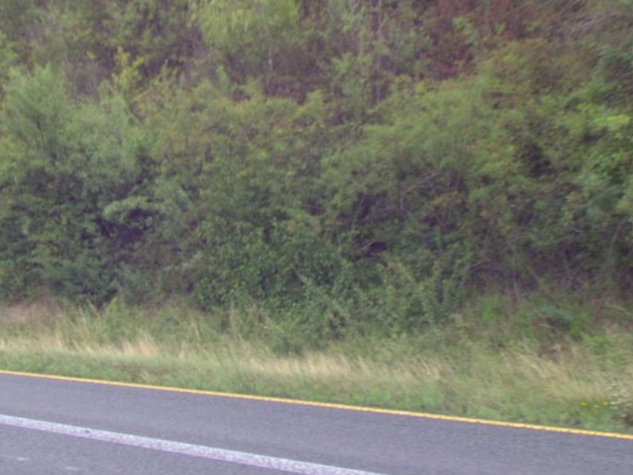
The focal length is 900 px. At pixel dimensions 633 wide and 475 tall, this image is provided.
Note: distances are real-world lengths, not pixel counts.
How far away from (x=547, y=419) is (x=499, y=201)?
4.80m

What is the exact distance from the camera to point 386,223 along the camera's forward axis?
14.9 m

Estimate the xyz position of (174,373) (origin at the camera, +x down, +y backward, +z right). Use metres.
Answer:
(1.76, -11.83, -1.89)

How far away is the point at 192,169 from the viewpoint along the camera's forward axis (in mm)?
16229

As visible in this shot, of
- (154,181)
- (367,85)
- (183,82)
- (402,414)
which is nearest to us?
(402,414)

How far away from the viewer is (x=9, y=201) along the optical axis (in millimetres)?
18566

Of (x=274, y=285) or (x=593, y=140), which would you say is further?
(x=274, y=285)

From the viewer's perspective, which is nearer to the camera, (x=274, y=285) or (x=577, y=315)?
(x=577, y=315)

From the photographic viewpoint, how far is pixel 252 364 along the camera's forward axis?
12291 millimetres

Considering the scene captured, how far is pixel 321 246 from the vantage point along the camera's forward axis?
46.7 ft

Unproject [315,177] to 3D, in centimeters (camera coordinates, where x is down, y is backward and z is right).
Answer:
(-98, -1547, -5)

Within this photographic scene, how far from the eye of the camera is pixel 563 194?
43.4 feet

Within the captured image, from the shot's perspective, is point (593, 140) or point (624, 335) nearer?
point (624, 335)

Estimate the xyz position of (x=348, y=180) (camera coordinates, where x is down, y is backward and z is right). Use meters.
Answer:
(-0.84, -13.99, 0.44)

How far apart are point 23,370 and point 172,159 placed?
22.1ft

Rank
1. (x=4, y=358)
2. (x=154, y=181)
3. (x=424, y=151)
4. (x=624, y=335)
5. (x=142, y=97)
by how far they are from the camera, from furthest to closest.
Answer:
(x=142, y=97) → (x=154, y=181) → (x=4, y=358) → (x=424, y=151) → (x=624, y=335)

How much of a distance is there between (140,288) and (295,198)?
13.1 feet

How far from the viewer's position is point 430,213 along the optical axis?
14161 millimetres

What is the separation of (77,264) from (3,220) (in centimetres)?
216

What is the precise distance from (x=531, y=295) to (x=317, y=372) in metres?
3.58

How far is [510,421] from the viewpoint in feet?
29.3

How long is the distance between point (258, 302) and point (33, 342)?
151 inches

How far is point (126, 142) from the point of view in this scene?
18024mm
